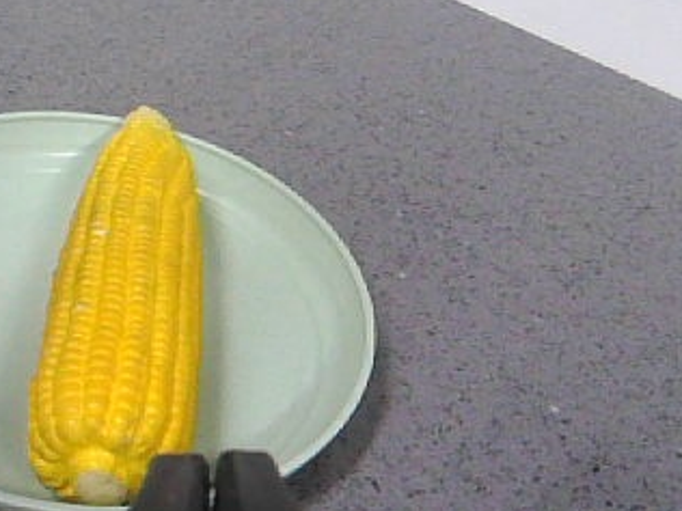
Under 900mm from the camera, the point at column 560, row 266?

yes

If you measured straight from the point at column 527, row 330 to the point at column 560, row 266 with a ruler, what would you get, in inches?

1.9in

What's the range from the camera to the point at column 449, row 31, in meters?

0.583m

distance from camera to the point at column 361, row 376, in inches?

12.9in

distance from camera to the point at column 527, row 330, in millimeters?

412mm

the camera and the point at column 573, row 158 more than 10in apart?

yes

